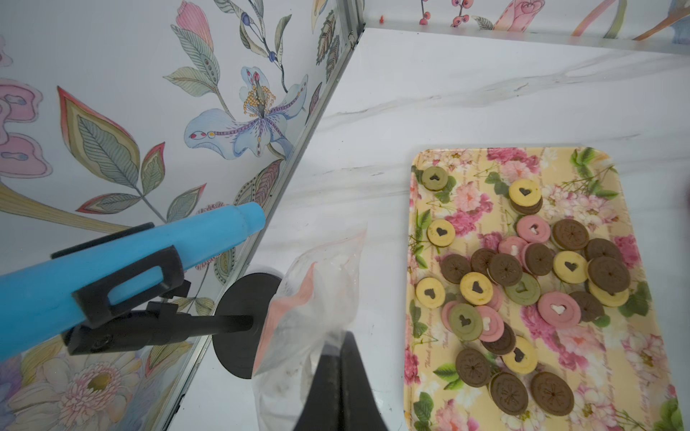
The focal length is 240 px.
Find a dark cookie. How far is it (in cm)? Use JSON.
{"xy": [552, 392], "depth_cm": 21.2}
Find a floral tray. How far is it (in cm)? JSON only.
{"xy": [607, 355], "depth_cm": 22.0}
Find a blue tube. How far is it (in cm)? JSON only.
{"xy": [61, 280], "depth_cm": 11.9}
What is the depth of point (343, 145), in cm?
36.2
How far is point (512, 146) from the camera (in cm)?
30.4
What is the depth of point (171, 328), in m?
0.20
